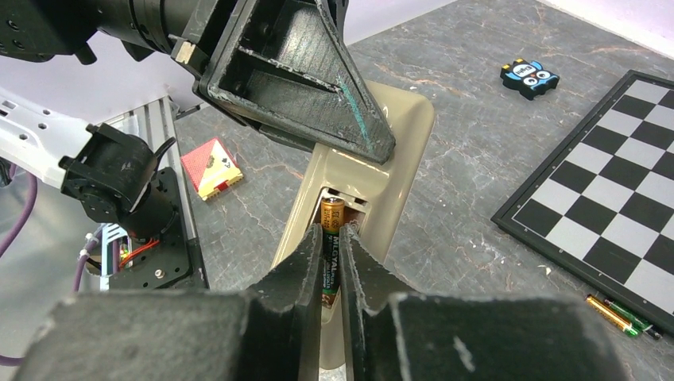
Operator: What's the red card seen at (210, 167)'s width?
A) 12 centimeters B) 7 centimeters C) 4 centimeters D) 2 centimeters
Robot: B
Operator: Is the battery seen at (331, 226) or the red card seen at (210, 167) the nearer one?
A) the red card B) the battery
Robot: B
